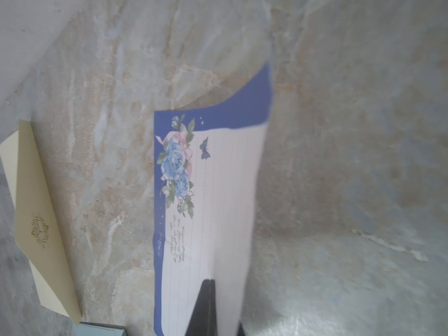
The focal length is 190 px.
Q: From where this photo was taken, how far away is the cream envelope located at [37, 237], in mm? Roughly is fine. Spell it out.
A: two hundred twelve millimetres
